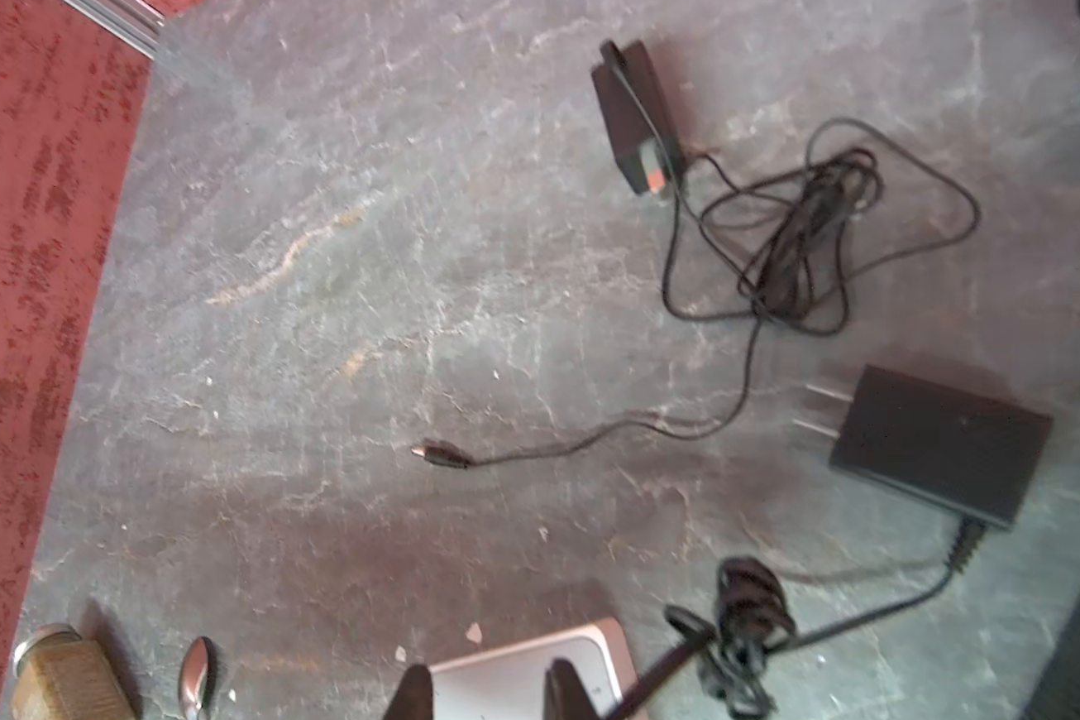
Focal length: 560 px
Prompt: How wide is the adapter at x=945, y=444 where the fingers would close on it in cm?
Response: 3.3 cm

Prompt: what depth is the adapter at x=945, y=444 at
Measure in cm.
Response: 17.2 cm

